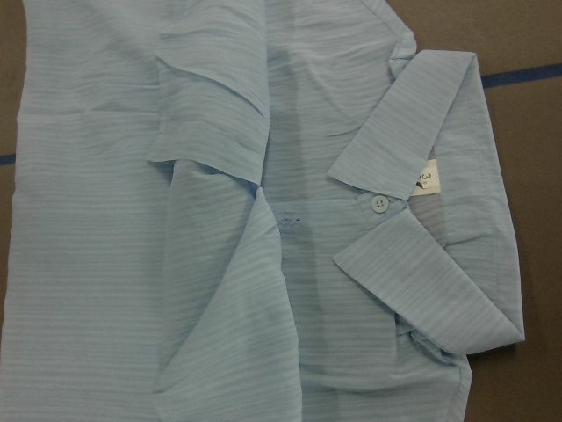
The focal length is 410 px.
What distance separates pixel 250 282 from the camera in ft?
0.921

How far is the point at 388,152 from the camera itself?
298mm

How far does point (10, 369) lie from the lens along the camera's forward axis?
326mm

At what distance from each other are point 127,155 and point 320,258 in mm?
187

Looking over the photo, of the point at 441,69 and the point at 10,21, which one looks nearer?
the point at 441,69

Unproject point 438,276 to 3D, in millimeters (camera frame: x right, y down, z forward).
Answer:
(104, 45, 271)

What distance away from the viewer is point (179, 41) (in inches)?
13.91

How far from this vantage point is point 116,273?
1.070ft

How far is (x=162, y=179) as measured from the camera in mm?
335

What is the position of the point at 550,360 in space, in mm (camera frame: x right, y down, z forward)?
(164, 92, 247)

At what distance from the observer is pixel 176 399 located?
270mm

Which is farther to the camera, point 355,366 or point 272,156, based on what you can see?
point 272,156

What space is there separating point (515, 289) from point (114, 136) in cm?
32.7

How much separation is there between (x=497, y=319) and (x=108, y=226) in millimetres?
296

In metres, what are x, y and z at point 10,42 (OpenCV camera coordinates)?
(-0.279, -0.171, 0.413)

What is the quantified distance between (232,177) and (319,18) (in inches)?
6.09

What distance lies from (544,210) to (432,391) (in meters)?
0.139

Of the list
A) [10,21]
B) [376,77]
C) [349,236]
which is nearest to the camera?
[349,236]

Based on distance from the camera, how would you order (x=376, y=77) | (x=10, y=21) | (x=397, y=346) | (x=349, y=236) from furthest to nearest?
(x=10, y=21), (x=376, y=77), (x=349, y=236), (x=397, y=346)

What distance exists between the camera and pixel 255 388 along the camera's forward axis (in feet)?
0.882

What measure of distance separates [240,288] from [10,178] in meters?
0.254

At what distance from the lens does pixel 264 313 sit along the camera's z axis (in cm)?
27.8

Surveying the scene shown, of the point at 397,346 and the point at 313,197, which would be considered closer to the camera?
the point at 397,346
